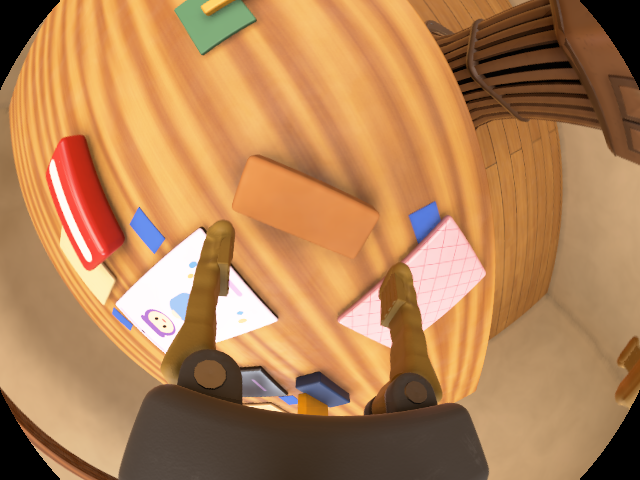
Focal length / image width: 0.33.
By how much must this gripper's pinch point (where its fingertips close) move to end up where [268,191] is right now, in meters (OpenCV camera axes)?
(-0.036, -0.051, 0.026)

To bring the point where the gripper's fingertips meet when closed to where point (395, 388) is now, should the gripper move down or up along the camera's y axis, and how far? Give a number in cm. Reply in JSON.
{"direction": "down", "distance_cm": 3.5}

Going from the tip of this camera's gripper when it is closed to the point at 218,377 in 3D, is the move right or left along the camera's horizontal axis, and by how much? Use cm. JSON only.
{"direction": "left", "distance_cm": 2.2}

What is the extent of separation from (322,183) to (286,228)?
0.047 meters

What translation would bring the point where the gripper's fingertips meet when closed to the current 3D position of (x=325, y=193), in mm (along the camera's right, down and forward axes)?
(9, -50, 28)

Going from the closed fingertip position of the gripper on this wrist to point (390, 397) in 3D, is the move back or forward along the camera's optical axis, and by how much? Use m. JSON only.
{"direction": "back", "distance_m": 0.082}

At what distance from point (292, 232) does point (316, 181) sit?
4.7 centimetres

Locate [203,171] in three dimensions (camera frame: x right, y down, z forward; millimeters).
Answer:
(-110, -65, 174)

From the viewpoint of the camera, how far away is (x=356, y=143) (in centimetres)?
17.1

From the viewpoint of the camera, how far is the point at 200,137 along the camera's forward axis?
0.524 feet

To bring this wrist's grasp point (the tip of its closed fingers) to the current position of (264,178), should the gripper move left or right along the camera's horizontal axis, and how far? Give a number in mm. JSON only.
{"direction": "left", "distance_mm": 38}

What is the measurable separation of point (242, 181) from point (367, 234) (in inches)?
4.44

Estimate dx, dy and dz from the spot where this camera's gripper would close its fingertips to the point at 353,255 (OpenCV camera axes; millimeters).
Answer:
(35, 1, 53)

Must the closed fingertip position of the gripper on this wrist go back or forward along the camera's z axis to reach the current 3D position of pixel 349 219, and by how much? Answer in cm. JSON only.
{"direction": "forward", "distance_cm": 3.8}

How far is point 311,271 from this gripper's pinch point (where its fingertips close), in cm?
9.2

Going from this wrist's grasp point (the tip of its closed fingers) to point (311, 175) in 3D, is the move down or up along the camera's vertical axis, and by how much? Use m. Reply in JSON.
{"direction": "up", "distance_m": 0.070}

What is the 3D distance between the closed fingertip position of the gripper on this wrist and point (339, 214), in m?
0.054

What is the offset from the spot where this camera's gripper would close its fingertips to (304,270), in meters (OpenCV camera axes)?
(-0.012, 0.019, 0.089)

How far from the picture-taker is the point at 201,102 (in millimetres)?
145

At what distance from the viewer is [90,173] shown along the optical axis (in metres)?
0.140
